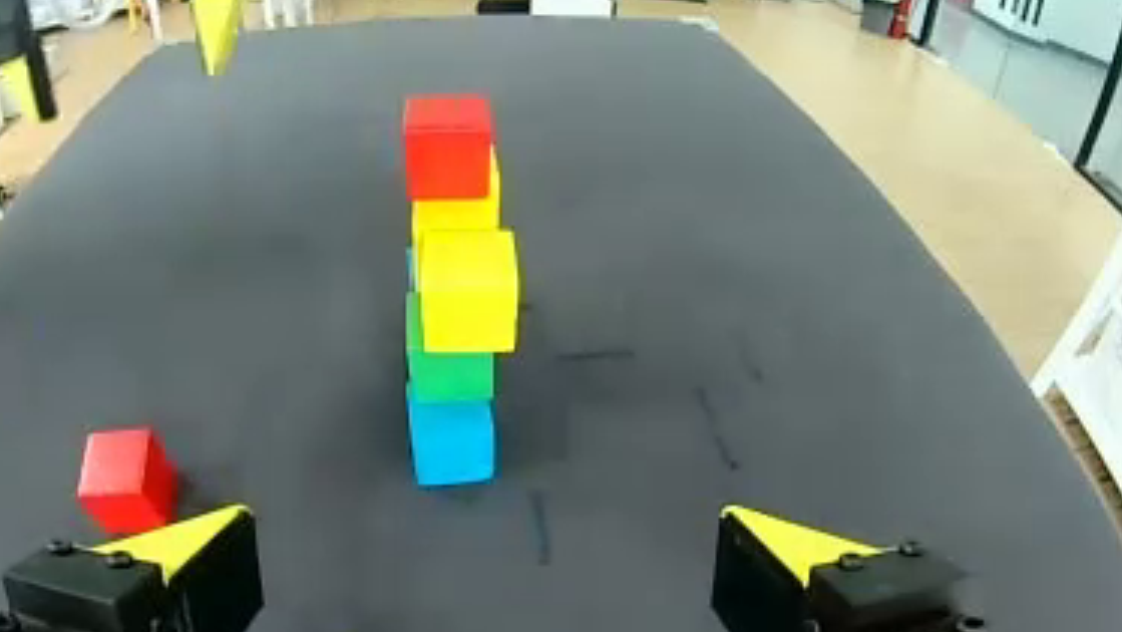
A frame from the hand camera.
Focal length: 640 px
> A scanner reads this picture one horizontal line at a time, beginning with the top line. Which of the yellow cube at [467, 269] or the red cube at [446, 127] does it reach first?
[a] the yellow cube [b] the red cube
[b] the red cube
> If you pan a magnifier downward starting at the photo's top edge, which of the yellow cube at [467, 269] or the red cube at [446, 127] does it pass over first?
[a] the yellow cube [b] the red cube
[b] the red cube
